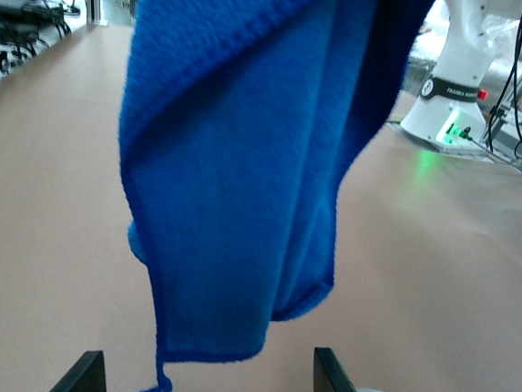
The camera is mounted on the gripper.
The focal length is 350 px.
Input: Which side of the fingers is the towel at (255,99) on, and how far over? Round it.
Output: Right 2 centimeters
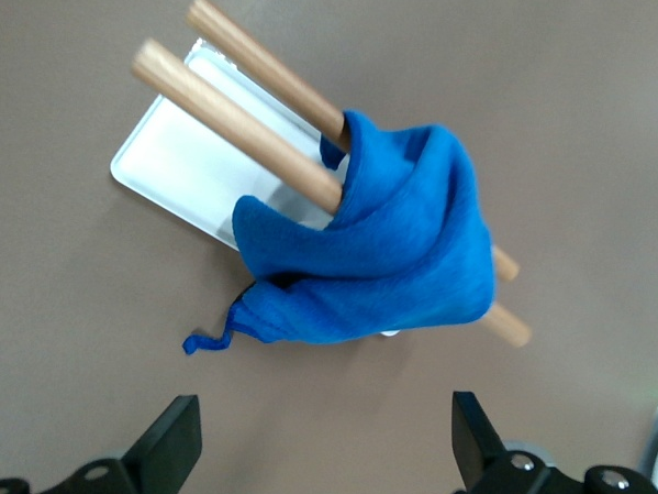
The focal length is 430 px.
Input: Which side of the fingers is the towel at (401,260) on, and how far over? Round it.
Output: Right 3 centimeters
